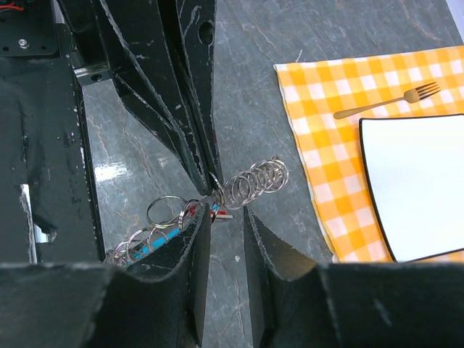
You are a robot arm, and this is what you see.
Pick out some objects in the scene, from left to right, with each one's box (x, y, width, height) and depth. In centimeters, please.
- yellow checkered placemat: [274, 46, 190, 216], 41.4 cm
- gold fork: [334, 82, 106, 38], 47.5 cm
- white square plate: [360, 115, 104, 147], 43.3 cm

